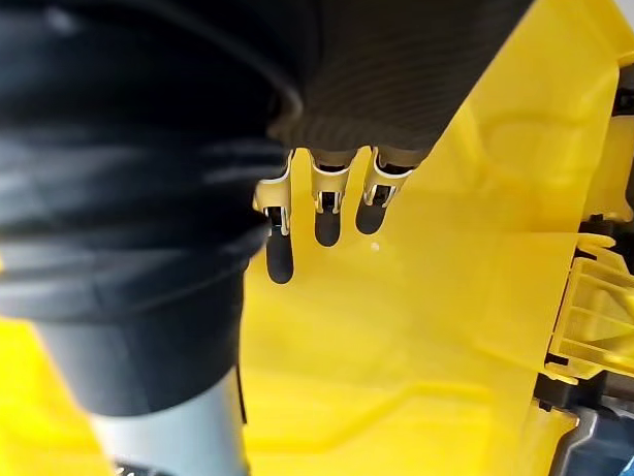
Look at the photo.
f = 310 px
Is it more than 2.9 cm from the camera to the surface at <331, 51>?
yes
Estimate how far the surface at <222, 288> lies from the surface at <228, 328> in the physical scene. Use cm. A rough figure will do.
approximately 1 cm
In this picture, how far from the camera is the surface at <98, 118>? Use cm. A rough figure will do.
approximately 4 cm
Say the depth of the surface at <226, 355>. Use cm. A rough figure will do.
approximately 6 cm
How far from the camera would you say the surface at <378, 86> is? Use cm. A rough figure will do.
approximately 6 cm
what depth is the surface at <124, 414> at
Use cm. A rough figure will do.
approximately 6 cm
